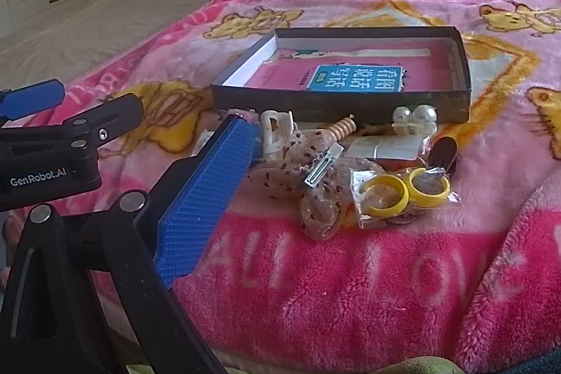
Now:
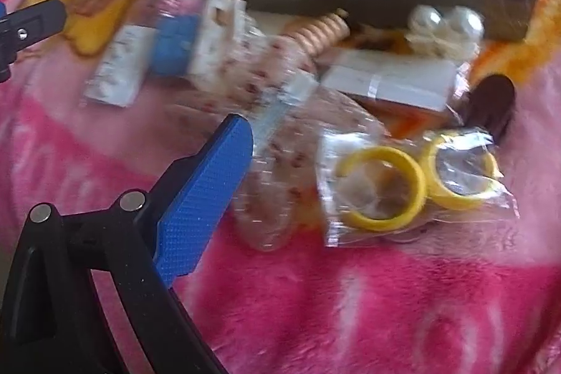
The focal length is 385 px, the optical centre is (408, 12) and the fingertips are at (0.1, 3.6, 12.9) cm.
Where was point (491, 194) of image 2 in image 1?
[446, 195]
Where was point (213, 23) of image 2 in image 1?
[271, 127]
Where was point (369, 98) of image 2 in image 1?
[374, 158]
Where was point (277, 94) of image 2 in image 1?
[323, 155]
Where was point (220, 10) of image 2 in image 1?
[274, 119]
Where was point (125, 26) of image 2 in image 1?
[201, 132]
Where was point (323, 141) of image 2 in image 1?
[351, 176]
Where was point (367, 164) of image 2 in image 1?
[376, 186]
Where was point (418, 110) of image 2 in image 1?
[402, 161]
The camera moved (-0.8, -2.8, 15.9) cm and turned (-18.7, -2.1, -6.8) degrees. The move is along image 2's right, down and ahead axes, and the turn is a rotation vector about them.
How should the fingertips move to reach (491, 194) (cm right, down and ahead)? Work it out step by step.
In image 1: (446, 195)
Lens distortion: too large to triangulate
Estimated depth: about 15.2 cm
Right of the camera: about 3.6 cm
Down from the camera: about 7.9 cm
From the fingertips = (right, down, depth) - fingertips = (3.6, 7.9, 15.2) - (0.1, 3.6, 12.9) = (3.5, 4.3, 2.3) cm
Is that point where the fingertips would close? no
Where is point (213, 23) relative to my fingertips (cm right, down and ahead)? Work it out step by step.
In image 1: (271, 127)
Lens distortion: significant, but it mostly cancels in the depth
Without the rotation = (271, 127) rotated by (18.7, 2.1, 6.8) degrees = (286, -17)
Shift in x = 286 - 213 = 73 px
Pixels from centre = 286 - 408 = -122 px
Depth = (focal length * move right - pixels from centre * move ahead) / shift = (385 * (-0.8) - (-122) * 15.9) / 73 = (-308 - (-1939.8)) / 73 = 1631.8 / 73 = 22.4 cm
Right of the camera: about -12.6 cm
Down from the camera: about 0.7 cm
From the fingertips = (right, down, depth) - fingertips = (-12.6, 0.7, 22.4) - (0.1, 3.6, 12.9) = (-12.7, -2.9, 9.5) cm
Is that point where the fingertips would close? no
